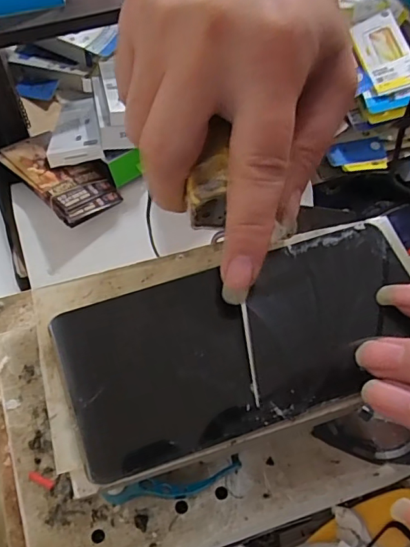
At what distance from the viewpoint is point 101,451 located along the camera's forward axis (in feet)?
0.55

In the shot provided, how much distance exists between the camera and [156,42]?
19.2 centimetres

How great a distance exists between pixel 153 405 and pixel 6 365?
0.10 m

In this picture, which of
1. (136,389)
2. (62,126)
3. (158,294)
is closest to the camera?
(136,389)

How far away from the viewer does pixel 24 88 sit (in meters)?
1.13

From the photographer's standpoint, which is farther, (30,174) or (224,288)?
(30,174)

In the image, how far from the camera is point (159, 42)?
191mm

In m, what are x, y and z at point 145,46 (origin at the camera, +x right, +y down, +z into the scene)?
(-0.024, -0.089, 0.196)

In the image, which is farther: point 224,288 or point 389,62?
point 389,62

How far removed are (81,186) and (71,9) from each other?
27.7 cm

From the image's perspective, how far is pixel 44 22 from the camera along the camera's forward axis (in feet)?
2.65

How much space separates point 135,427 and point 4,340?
0.11 metres

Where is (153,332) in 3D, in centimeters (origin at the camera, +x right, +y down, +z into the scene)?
(-2.1, 2.5, 19.5)

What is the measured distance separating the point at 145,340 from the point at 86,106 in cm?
88.2

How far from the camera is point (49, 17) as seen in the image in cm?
81.2

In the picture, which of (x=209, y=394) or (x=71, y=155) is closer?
(x=209, y=394)

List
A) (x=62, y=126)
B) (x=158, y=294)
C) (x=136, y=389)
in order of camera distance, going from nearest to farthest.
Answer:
1. (x=136, y=389)
2. (x=158, y=294)
3. (x=62, y=126)

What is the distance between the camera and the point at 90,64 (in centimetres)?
109.9

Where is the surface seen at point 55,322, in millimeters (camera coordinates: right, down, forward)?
(-62, 21, 192)

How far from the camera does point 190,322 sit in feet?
0.64

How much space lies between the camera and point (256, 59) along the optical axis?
17.9cm

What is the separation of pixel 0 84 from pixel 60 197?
23.7cm

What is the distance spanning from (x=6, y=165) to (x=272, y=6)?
81.3 cm
